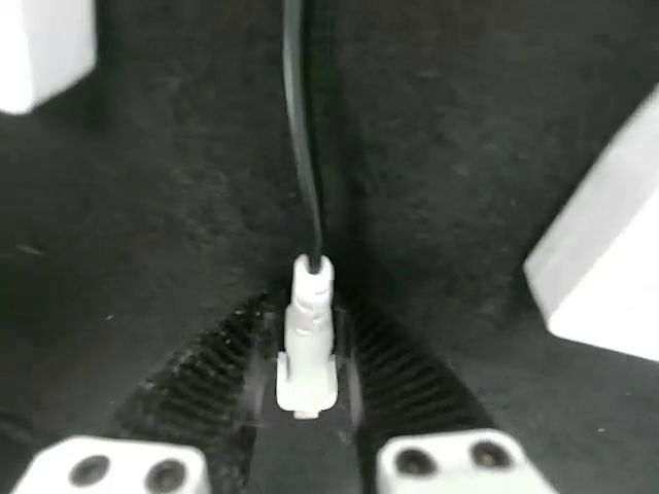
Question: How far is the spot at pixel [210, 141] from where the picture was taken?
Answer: 0.091 m

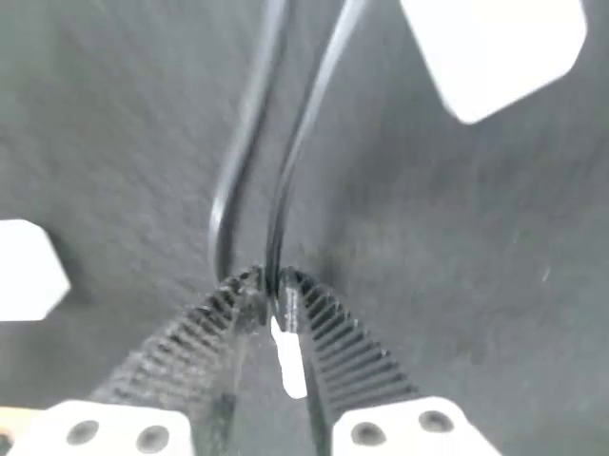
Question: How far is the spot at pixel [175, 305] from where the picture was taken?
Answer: 0.169 m

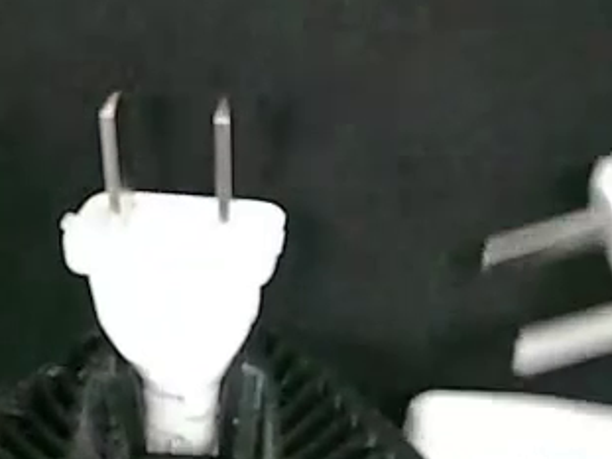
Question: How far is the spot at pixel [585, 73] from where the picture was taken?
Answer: 0.113 m

